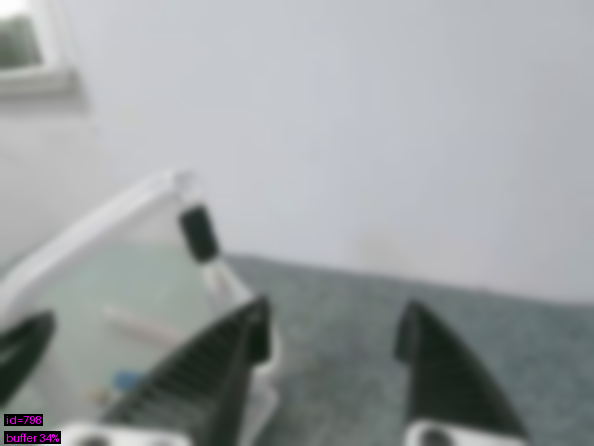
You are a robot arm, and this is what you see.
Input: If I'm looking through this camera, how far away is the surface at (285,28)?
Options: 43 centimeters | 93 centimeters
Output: 43 centimeters
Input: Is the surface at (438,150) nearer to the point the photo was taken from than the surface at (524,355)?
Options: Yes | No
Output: No
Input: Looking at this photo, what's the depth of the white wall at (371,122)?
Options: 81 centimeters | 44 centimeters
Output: 44 centimeters
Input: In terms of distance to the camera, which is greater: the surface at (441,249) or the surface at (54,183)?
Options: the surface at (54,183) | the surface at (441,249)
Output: the surface at (54,183)
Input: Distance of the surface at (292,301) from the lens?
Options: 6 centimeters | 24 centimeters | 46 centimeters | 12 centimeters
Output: 46 centimeters
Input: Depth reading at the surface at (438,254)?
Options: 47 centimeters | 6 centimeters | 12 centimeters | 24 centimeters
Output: 47 centimeters
